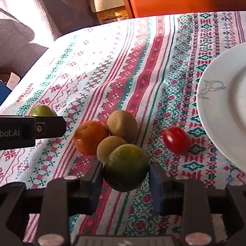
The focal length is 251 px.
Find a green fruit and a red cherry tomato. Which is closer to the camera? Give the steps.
Green fruit: pixel (125, 167), depth: about 13.5 cm
Red cherry tomato: pixel (175, 139), depth: about 19.7 cm
Depths: 13.5 < 19.7
Closer to the camera: green fruit
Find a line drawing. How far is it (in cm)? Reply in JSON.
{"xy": [211, 87], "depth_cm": 22.8}
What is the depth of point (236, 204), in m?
0.071
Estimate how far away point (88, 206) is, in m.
0.093
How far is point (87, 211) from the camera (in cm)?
9.4
